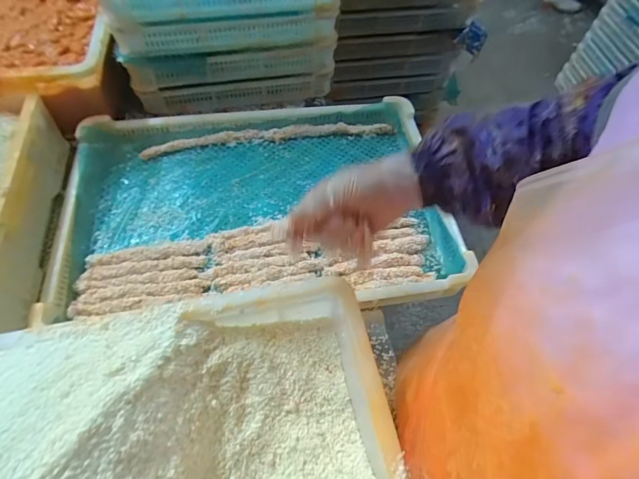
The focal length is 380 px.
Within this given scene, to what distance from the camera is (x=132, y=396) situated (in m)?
0.35

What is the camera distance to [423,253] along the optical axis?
24.12 inches

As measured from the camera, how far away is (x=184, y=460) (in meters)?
0.37

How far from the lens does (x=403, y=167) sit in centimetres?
38.4

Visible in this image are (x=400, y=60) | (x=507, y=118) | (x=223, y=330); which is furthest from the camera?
(x=400, y=60)

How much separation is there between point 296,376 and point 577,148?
15.20 inches

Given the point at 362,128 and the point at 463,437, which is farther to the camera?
the point at 362,128

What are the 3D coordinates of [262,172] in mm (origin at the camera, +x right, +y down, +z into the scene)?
(-104, -122, 701)

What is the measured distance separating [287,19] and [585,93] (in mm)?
537

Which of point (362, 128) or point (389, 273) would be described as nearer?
point (389, 273)

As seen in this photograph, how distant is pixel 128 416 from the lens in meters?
0.35

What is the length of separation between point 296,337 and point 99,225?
403 millimetres

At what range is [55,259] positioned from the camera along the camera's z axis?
572 mm

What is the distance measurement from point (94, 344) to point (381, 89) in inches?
36.24

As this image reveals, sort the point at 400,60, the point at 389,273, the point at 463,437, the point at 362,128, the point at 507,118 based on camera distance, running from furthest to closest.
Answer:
the point at 400,60, the point at 362,128, the point at 389,273, the point at 507,118, the point at 463,437

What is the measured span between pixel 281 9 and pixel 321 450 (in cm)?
71.7

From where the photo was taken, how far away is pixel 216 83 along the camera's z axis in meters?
0.79

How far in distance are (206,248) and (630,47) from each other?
256.4cm

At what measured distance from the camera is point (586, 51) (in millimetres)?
2105

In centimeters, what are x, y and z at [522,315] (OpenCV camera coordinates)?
(12.2, 4.6, 23.0)

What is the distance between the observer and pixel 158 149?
2.407 feet

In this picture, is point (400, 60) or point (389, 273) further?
point (400, 60)

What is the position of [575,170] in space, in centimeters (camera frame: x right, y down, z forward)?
(15.9, -4.3, 23.8)
